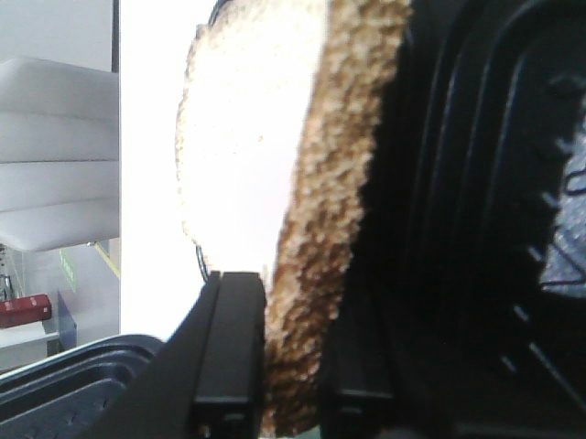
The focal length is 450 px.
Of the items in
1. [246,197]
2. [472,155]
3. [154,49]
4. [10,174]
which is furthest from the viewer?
[10,174]

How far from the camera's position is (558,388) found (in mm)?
94

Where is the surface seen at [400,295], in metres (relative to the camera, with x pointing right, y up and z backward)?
(0.029, -0.027, -0.124)

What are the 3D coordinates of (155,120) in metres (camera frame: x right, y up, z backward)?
(-0.126, 0.072, -0.409)

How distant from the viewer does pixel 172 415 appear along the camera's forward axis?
6.8 centimetres

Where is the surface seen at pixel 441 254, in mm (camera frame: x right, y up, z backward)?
(37, -14, -113)

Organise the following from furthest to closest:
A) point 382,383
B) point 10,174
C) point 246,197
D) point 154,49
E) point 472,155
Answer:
1. point 10,174
2. point 154,49
3. point 246,197
4. point 472,155
5. point 382,383

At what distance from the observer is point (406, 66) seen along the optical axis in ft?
0.382

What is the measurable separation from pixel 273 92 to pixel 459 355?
79 millimetres

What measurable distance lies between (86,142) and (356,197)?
1.340m

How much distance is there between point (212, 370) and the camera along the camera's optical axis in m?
0.078

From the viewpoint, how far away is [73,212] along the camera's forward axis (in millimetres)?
1214

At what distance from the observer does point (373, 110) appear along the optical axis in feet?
0.260

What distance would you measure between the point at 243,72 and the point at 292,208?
7.2cm

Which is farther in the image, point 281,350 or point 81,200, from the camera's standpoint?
point 81,200

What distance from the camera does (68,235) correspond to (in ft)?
3.846

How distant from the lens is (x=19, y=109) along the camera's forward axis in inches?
45.78

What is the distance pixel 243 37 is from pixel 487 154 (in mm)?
81

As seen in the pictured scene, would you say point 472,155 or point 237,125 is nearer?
point 472,155

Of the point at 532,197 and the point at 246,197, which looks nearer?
the point at 532,197

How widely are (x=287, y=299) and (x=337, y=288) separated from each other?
10 millimetres

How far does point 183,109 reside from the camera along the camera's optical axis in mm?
178

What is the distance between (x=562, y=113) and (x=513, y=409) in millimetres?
57
